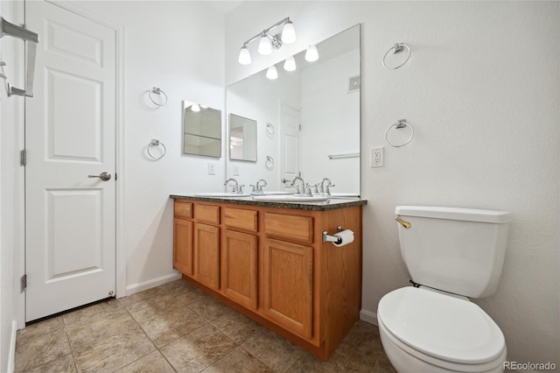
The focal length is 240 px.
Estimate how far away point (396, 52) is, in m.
1.41
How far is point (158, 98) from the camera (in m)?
2.06
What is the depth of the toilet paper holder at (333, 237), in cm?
114.0
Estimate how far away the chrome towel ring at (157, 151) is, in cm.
204.1
